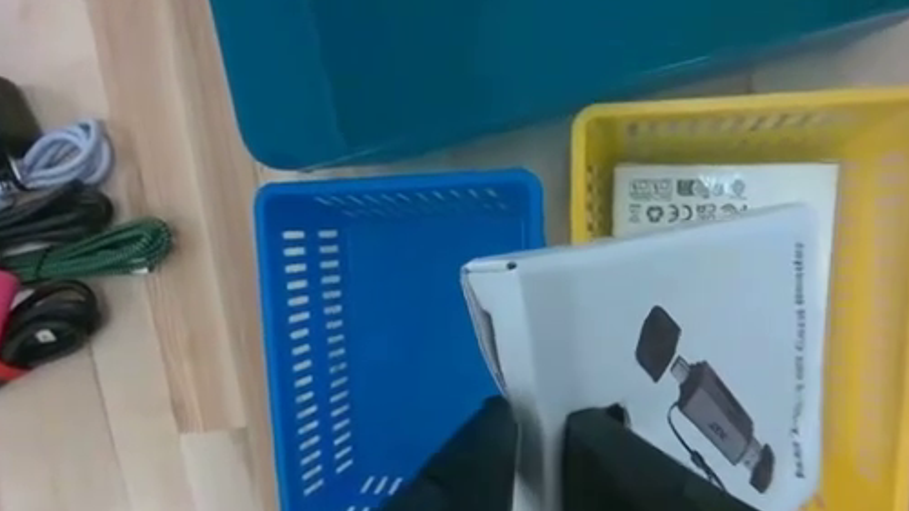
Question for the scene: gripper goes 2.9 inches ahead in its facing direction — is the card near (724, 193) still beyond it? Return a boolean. True
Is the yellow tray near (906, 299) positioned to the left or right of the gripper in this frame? Right.
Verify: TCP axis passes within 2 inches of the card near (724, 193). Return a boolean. False
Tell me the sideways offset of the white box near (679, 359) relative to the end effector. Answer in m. 0.033 meters right.
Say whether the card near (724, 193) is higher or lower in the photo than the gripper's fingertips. Higher.
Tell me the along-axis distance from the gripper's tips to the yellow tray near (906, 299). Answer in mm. 90 millimeters.
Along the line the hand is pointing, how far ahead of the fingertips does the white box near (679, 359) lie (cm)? 2.5 centimeters.
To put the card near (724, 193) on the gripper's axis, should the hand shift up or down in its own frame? Up.
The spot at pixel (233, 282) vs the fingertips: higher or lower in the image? Higher.
